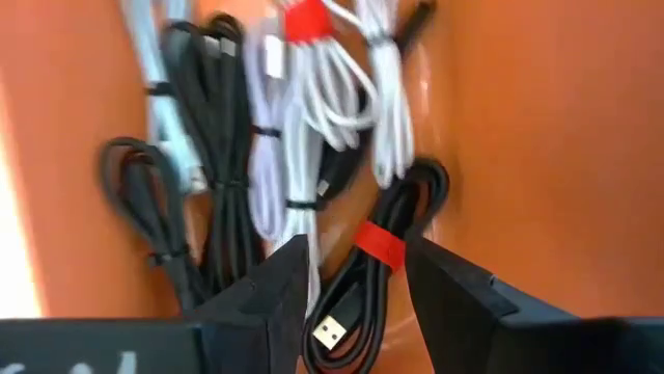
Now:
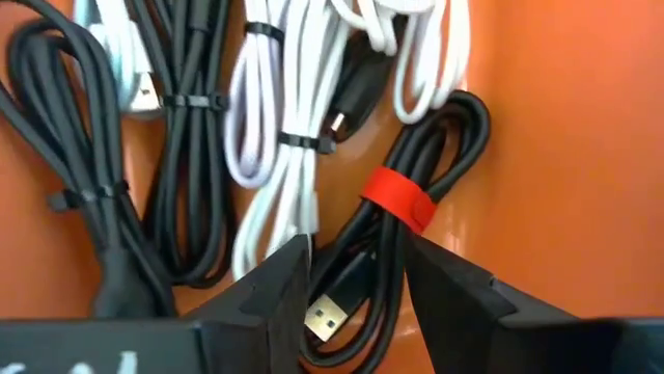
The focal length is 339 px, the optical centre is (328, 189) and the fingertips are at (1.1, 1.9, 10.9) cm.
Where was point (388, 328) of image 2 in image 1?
[377, 339]
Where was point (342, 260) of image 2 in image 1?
[341, 288]
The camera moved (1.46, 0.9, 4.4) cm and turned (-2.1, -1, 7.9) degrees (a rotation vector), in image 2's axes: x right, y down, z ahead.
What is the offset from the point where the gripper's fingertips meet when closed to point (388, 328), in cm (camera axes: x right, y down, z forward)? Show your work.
In image 1: (377, 339)
Lens distortion: small
With the camera's turn undone = (377, 339) rotated by (2.1, 1, -7.9) degrees = (401, 316)
Shift in x = 401 − 388 = 13 px
Pixels from centre = 401 − 328 = 73 px
Depth = (focal length × move right − pixels from centre × move ahead) / shift = (339 × 1.46 − 73 × 4.4) / 13 = (494.94 − 321.2) / 13 = 173.74 / 13 = 13.4 cm
Right of the camera = (x − centre x) × depth / focal length = (388 − 328) × 13.4 / 339 = 2.4 cm
Down from the camera = (y − centre y) × depth / focal length = (328 − 189) × 13.4 / 339 = 5.5 cm
From the fingertips = (right, down, depth) − fingertips = (2.4, 5.5, 13.4) − (1.1, 1.9, 10.9) = (1.3, 3.6, 2.5) cm
Between the fingers? no
